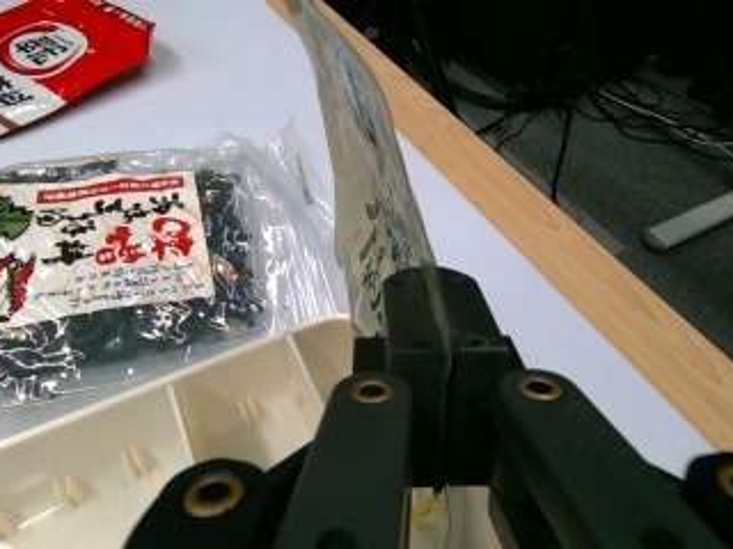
The surface at (19, 362) appears at a camera distance of 22.9 centimetres.
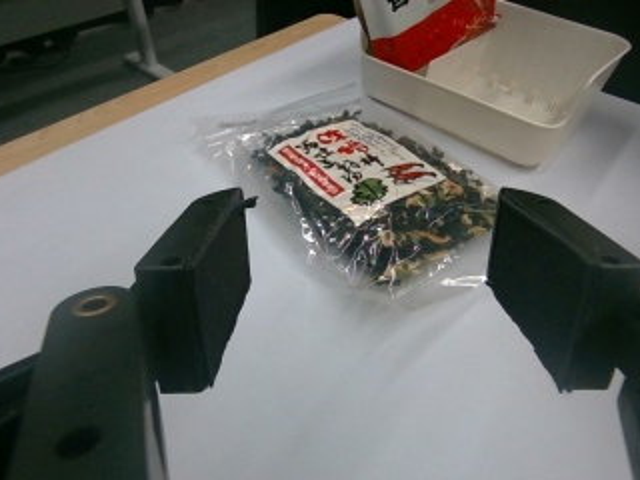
The surface at (161, 365) appears at a camera distance of 8.0 centimetres.
